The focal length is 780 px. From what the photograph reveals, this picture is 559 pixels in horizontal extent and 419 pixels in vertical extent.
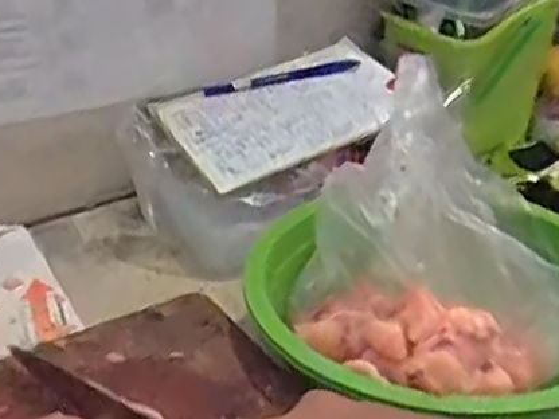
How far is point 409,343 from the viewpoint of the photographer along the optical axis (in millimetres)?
423

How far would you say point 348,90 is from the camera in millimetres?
692

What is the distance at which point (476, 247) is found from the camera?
1.450ft

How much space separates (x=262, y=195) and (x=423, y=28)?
248 millimetres

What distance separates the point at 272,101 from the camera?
2.273ft

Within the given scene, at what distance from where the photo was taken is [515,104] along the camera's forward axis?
2.554ft

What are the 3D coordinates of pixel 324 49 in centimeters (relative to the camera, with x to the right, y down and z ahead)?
(4.4, -15.6, 76.1)

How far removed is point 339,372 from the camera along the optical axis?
1.359 feet

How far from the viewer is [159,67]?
0.713 m

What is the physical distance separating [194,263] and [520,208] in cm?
25.6

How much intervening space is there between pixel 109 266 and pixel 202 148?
0.123 metres

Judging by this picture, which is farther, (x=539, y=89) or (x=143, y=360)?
(x=539, y=89)

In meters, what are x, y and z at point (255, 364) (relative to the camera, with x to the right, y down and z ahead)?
(-0.014, 0.092, 0.466)

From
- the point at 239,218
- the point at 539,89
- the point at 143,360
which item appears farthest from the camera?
the point at 539,89

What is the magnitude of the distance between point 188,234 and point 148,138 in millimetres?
103

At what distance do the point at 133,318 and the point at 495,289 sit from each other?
0.222 meters

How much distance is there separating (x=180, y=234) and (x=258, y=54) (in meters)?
0.213

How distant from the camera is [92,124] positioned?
0.672m

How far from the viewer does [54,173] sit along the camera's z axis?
0.697 meters

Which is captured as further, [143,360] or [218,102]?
[218,102]

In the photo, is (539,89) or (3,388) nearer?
(3,388)

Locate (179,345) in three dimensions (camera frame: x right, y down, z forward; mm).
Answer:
(-61, 83, 477)

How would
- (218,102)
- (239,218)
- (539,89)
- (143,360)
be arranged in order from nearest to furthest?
(143,360)
(239,218)
(218,102)
(539,89)
